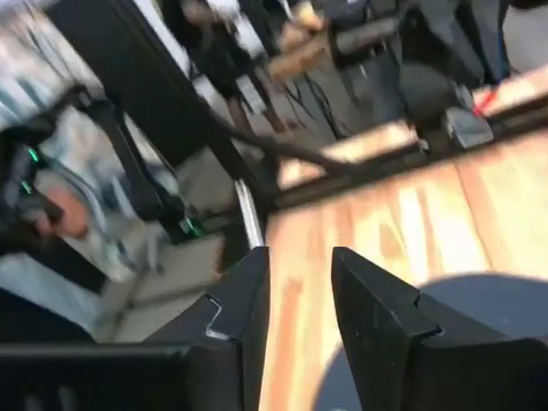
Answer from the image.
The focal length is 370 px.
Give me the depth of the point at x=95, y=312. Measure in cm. Around 251.3 cm.
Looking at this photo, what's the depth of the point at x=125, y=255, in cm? Around 286.7 cm.
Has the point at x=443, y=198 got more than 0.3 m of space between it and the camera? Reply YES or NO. YES.
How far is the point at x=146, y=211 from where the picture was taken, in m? Around 0.827 m.
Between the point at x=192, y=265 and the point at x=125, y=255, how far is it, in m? Around 0.766 m.
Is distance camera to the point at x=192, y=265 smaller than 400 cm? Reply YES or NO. YES.
